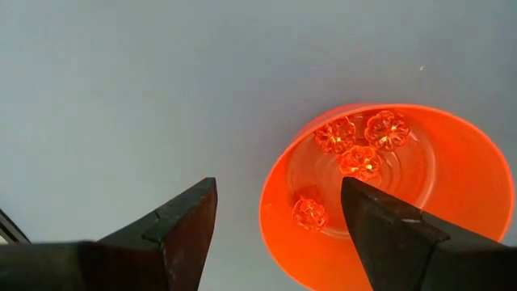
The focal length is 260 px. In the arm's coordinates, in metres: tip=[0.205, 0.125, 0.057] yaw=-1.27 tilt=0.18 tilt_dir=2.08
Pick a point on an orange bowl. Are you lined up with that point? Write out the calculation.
Orange bowl: pixel (447, 174)
Where the gripper would land: (291, 134)
Offset right in the image ≈ 0.091 m
Offset up in the image ≈ -0.015 m
Image right, in the arm's axes = (cos(yaw), sin(yaw)) = (cos(-1.27), sin(-1.27)) = (0.296, -0.955)
Image up, in the arm's axes = (-sin(yaw), cos(yaw)) = (0.955, 0.296)
Move = offset right × image right + offset up × image up = 0.091 × (0.296, -0.955) + (-0.015) × (0.955, 0.296) = (0.013, -0.091) m
Target = tip + move = (0.205, 0.125) + (0.013, -0.091) = (0.218, 0.034) m
Distance to move = √(0.013² + (-0.091)²) = 0.092 m
Lined up (within 0.02 m)? 0.092 ≥ 0.02, so no
